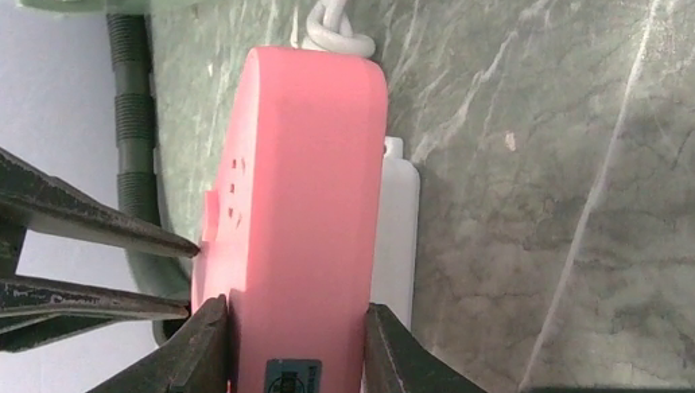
[INFO] pixel (175,242)/pixel (443,388) closer to camera: pixel (443,388)
[INFO] pixel (509,279)/pixel (332,146) closer to camera: pixel (332,146)
[INFO] pixel (37,310)/pixel (403,34) closer to camera: pixel (37,310)
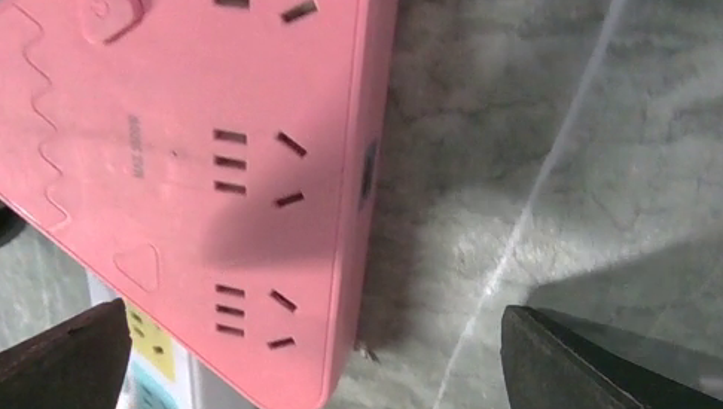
[INFO] pixel (534,384)/pixel (450,191) closer to camera: pixel (534,384)
[INFO] pixel (112,167)/pixel (3,360) closer to camera: pixel (3,360)
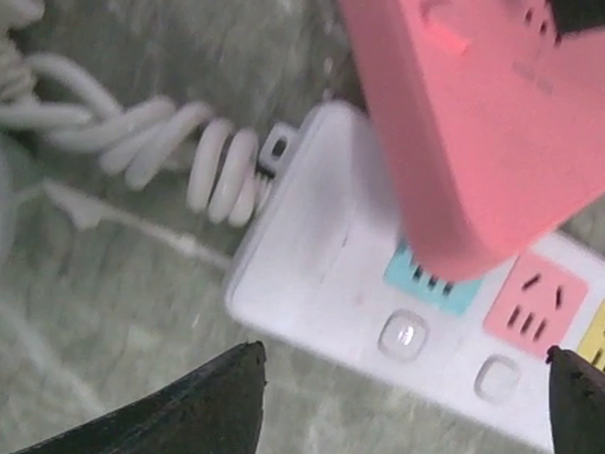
[INFO] pixel (103,170)/pixel (377,15) closer to camera: pixel (377,15)
[INFO] pixel (135,338)/pixel (404,94) closer to camera: pixel (404,94)
